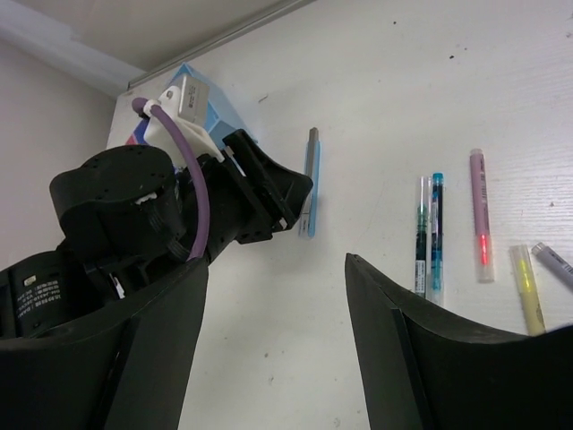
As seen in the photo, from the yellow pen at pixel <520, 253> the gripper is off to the left.
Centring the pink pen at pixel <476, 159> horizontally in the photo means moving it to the left.
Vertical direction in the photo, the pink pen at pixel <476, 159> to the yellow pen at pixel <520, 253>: down.
